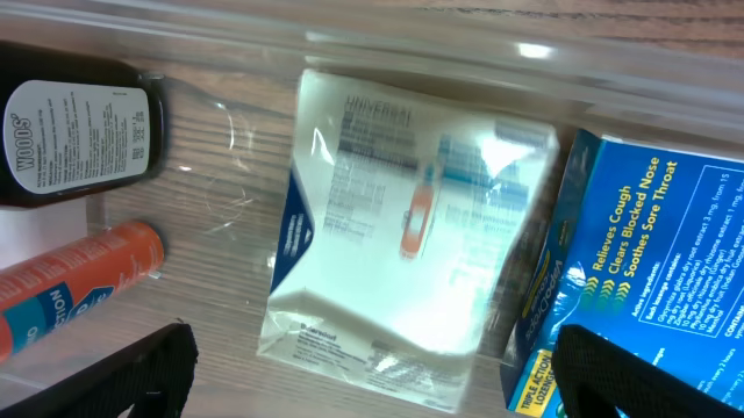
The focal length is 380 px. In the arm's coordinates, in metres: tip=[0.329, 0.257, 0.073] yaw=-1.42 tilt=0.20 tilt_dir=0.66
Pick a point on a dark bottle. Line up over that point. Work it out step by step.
Dark bottle: at (81, 106)
Spot straight below the gripper: (379, 280)
Offset right in the image ≈ -0.103 m
Offset up in the image ≈ 0.059 m
Image right, in the arm's axes = (cos(yaw), sin(yaw)) = (cos(-1.42), sin(-1.42)) = (0.150, -0.989)
Image up, in the arm's axes = (-sin(yaw), cos(yaw)) = (0.989, 0.150)
Move = offset right * image right + offset up * image up = -0.103 * (0.150, -0.989) + 0.059 * (0.989, 0.150) = (0.043, 0.111) m
Goal = tip + move = (0.329, 0.257) + (0.043, 0.111) = (0.372, 0.368) m
Distance to move = sqrt(0.043^2 + 0.111^2) = 0.119 m
Lined up before moving (within 0.02 m)? 0.119 >= 0.02, so no
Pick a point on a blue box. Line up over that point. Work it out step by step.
Blue box: at (639, 278)
Spot straight below the gripper: (379, 280)
Offset right in the image ≈ 0.087 m
Offset up in the image ≈ 0.004 m
Image right, in the arm's axes = (cos(yaw), sin(yaw)) = (cos(-1.42), sin(-1.42)) = (0.150, -0.989)
Image up, in the arm's axes = (-sin(yaw), cos(yaw)) = (0.989, 0.150)
Move = offset right * image right + offset up * image up = 0.087 * (0.150, -0.989) + 0.004 * (0.989, 0.150) = (0.017, -0.085) m
Goal = tip + move = (0.329, 0.257) + (0.017, -0.085) = (0.346, 0.172) m
Distance to move = sqrt(0.017^2 + (-0.085)^2) = 0.087 m
Lined up before moving (within 0.02 m)? 0.087 >= 0.02, so no
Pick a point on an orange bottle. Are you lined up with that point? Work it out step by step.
Orange bottle: at (55, 285)
Spot straight below the gripper: (379, 280)
Offset right in the image ≈ -0.122 m
Offset up in the image ≈ -0.007 m
Image right, in the arm's axes = (cos(yaw), sin(yaw)) = (cos(-1.42), sin(-1.42)) = (0.150, -0.989)
Image up, in the arm's axes = (-sin(yaw), cos(yaw)) = (0.989, 0.150)
Move = offset right * image right + offset up * image up = -0.122 * (0.150, -0.989) + (-0.007) * (0.989, 0.150) = (-0.025, 0.120) m
Goal = tip + move = (0.329, 0.257) + (-0.025, 0.120) = (0.304, 0.377) m
Distance to move = sqrt((-0.025)^2 + 0.120^2) = 0.123 m
Lined up (within 0.02 m)? 0.123 >= 0.02, so no
